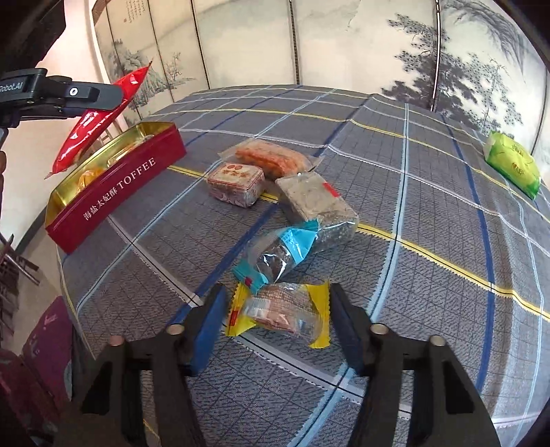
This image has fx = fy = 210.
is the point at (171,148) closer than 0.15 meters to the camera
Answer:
no
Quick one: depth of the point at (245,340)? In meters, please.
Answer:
Roughly 0.113 meters from the viewpoint.
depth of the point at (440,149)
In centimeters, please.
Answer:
It's about 23.9 centimeters away.
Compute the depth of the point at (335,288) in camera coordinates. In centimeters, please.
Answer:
The depth is 10.2 centimeters.
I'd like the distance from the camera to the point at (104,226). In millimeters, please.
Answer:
198 millimeters.
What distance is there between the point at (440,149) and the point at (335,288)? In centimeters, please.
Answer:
About 31.1 centimeters apart.
